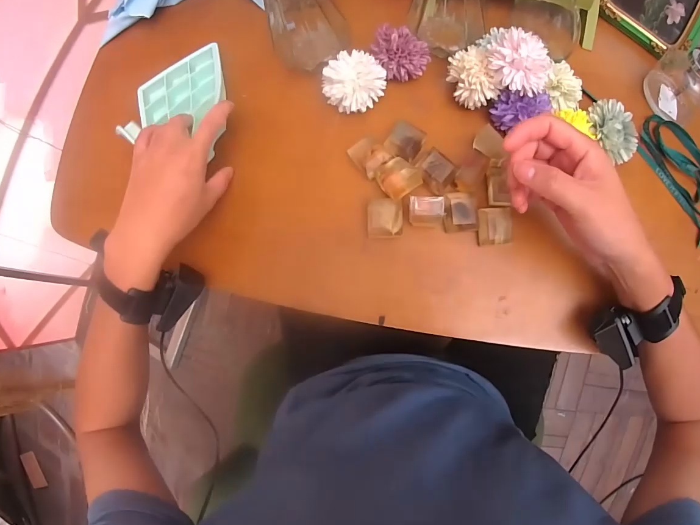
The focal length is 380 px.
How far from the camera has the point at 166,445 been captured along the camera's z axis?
4.008ft

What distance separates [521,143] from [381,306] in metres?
0.188

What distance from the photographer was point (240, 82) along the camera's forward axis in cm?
40.0

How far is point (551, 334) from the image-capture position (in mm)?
326

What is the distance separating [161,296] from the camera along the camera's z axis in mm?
315

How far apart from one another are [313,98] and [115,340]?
31.4cm

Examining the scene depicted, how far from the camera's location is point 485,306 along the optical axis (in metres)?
0.333

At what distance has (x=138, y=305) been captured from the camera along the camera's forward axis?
28.6 centimetres

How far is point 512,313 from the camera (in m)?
0.331

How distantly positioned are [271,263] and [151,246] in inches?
4.71

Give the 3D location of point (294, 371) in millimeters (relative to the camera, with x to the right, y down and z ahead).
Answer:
(-86, 174, 581)

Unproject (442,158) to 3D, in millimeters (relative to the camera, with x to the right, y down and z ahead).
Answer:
(89, -97, 339)

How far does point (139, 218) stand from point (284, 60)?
9.64 inches

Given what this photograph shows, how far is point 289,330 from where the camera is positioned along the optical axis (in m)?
0.570

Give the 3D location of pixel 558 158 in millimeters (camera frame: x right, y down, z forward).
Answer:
(161, -76, 248)

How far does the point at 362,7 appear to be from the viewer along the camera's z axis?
1.249 ft

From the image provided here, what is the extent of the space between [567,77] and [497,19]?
0.097m

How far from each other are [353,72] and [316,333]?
1.240 ft
